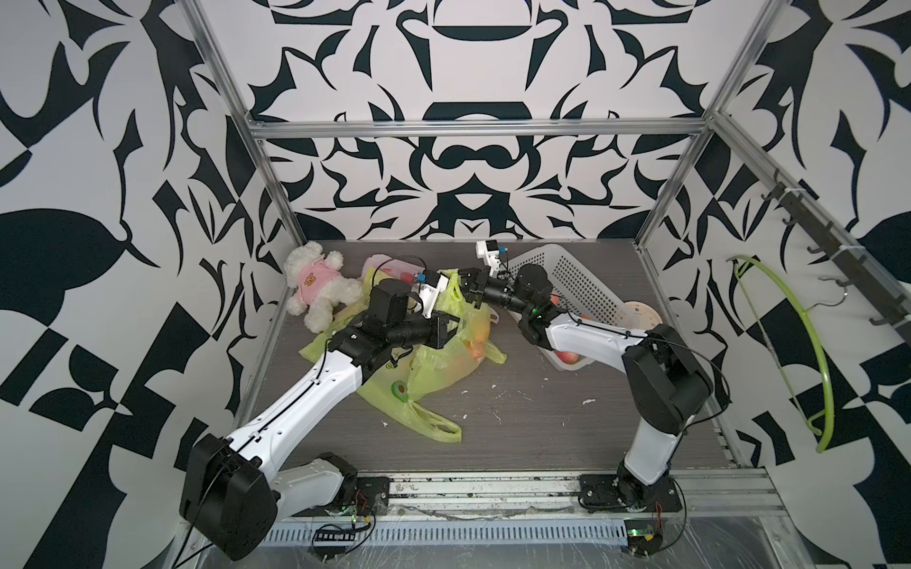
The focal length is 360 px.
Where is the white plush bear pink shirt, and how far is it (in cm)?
(319, 280), 100.4 cm
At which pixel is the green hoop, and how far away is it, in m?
(760, 265), 0.742 m
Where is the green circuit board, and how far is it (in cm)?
(641, 534), 71.5 cm
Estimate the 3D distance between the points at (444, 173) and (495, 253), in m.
0.416
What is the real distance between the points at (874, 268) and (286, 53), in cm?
118.9
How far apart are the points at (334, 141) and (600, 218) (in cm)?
86.5
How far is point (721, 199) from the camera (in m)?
0.912
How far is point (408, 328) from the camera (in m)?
0.647
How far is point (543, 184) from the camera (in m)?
1.106
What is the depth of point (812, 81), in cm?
68.7
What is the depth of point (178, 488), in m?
0.416
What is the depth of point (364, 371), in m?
0.547
